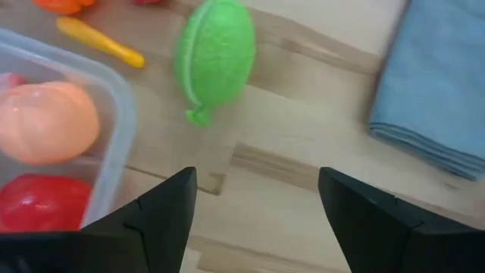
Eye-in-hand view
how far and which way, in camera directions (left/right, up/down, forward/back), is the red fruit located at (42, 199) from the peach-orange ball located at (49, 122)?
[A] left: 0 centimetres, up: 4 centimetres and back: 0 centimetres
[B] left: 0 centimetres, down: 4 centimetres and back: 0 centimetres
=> B
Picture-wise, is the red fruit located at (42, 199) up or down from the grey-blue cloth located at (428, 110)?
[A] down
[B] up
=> A
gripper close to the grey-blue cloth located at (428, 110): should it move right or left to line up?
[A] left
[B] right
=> B
